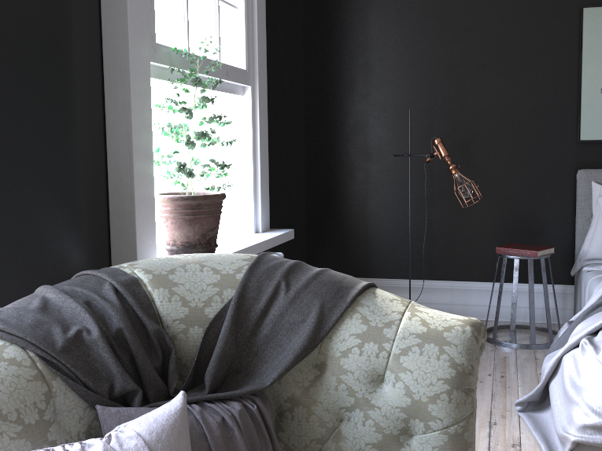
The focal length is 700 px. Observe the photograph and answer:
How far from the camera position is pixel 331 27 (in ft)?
20.0

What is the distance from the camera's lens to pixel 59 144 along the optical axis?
113 inches

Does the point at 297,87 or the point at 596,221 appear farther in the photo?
the point at 297,87

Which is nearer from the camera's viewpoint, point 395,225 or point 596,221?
point 596,221

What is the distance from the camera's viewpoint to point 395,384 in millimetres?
2040

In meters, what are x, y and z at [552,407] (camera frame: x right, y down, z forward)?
(1.28, 0.93, 3.52)

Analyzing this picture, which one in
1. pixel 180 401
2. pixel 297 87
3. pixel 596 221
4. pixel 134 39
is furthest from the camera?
pixel 297 87

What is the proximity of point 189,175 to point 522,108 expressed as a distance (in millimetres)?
3357

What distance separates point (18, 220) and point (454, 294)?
4.17 m

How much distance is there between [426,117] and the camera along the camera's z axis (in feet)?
19.5

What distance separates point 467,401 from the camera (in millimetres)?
2011

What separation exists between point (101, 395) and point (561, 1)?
16.7 ft

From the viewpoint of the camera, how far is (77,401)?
5.81 ft

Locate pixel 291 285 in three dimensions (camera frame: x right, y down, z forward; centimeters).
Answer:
(-3, 19, 218)

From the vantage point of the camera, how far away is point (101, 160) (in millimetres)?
3169

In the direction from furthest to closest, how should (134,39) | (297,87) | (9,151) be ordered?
(297,87)
(134,39)
(9,151)

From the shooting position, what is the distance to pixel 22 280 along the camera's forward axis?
2674mm

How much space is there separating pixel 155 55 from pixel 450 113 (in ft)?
10.4

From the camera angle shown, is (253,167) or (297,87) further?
(297,87)

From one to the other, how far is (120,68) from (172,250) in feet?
3.11

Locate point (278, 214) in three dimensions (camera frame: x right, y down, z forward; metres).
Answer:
(-0.18, -0.09, 5.59)

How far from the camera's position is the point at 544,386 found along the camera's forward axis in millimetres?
3685

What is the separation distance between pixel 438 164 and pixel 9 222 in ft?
13.4
